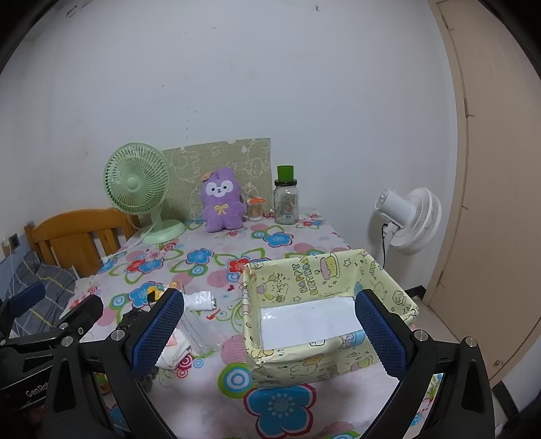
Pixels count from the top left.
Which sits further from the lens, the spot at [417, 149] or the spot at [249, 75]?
The spot at [417, 149].
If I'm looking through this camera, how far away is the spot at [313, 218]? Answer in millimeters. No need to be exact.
Approx. 718 mm.
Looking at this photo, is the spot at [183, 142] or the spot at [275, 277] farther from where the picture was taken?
The spot at [183, 142].
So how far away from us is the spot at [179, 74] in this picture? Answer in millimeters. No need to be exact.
Approx. 554 mm.
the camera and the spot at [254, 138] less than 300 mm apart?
No.
